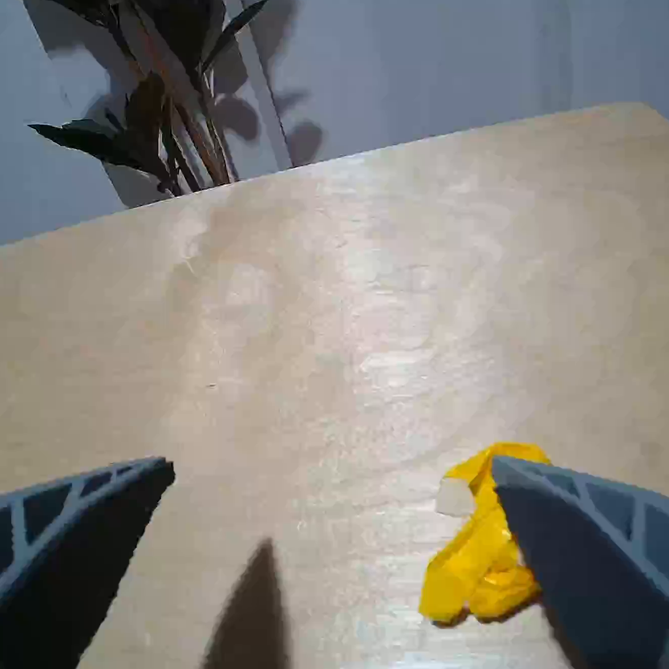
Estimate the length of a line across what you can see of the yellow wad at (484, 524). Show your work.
Physical size ≈ 4.7 cm
Edge pixels: (478, 619), (490, 445)
Size in the image = sqrt((490 - 478)^2 + (619 - 445)^2) = 174 px
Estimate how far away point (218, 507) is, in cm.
17.1
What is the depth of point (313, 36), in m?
1.314
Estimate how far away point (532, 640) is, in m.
0.116
